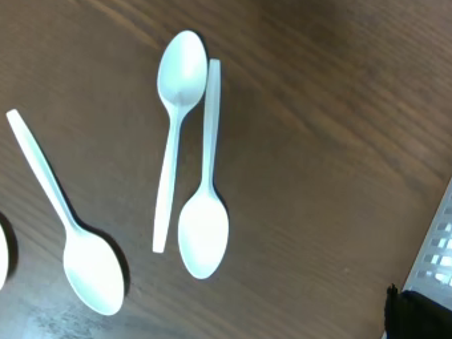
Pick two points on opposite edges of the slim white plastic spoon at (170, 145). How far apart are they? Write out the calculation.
Actual size ≈ 16.8 cm
Opposite edges: (153, 250), (189, 31)
Size in pixels = √((189 − 153)² + (250 − 31)²) = 222 px
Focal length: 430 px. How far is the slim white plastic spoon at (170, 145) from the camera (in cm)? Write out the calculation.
Distance from the camera = focal length × actual size / size in pixels = 430 × 16.8 / 222 = 32.5 cm
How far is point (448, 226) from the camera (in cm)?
32.5
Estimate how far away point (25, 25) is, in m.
0.336
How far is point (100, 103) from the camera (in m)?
0.335
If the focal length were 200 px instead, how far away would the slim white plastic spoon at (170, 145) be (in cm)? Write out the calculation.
Distance from the camera = focal length × actual size / size in pixels = 200 × 16.8 / 222 = 15.1 cm
